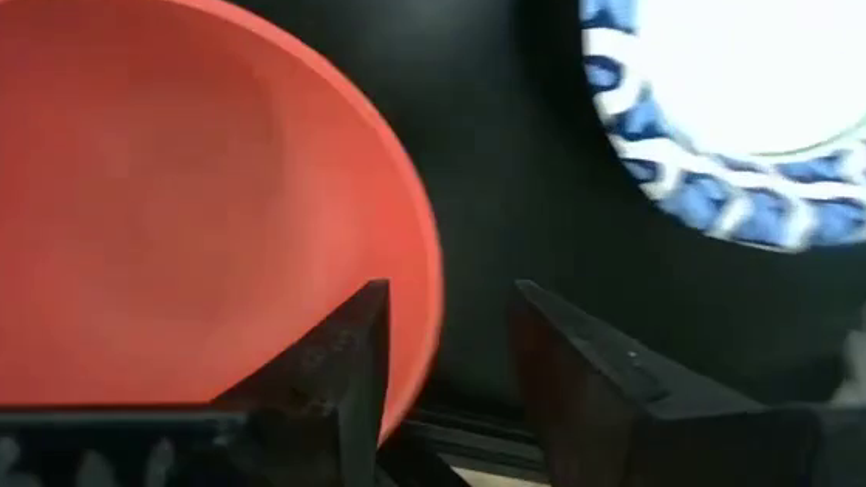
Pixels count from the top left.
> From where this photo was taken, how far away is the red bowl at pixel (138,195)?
About 183 mm from the camera.
